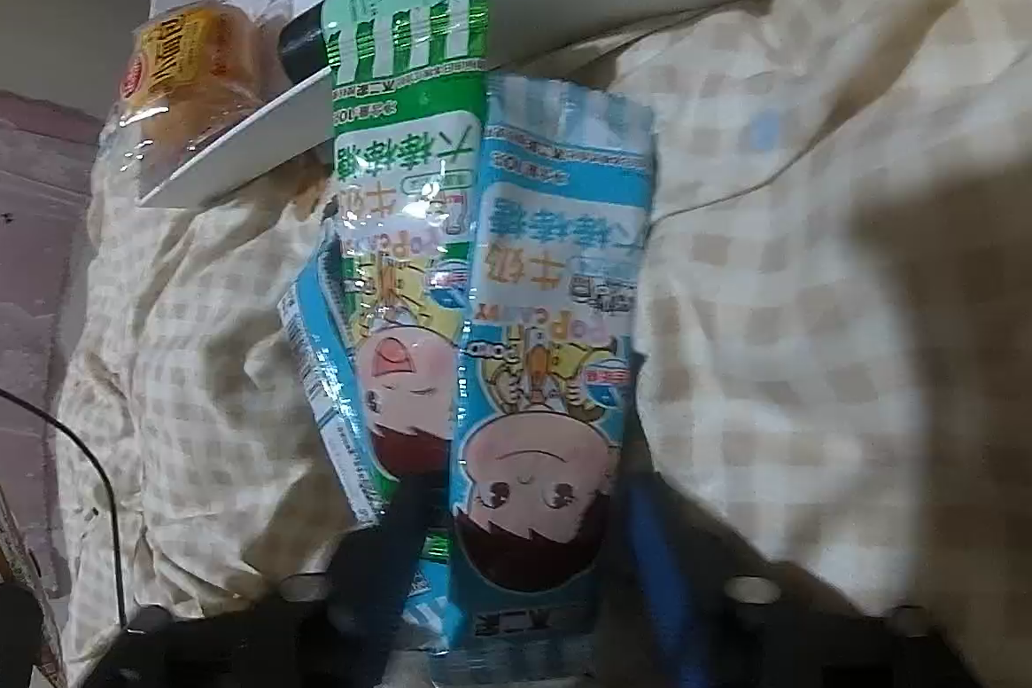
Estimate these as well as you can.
Ignore everything else; how wide is the blue candy packet at <565, 155> in centimetres? Roughly is fine.
Answer:
4 cm
From the camera, how far is the blue candy packet at <565, 155> in centimetres? Roughly is fine.
Answer:
11 cm
